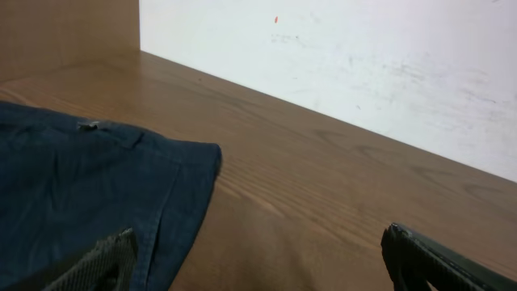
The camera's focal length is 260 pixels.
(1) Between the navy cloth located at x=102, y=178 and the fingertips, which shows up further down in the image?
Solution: The fingertips are further down in the image.
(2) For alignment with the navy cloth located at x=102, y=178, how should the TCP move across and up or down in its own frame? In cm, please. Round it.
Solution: It's 18 cm to the left and 9 cm down in the gripper's frame.
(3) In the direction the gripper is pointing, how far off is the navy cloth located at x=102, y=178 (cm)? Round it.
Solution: Around 18 cm to go.
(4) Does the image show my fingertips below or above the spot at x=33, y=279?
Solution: The fingertips appear above the spot at x=33, y=279 in the image.
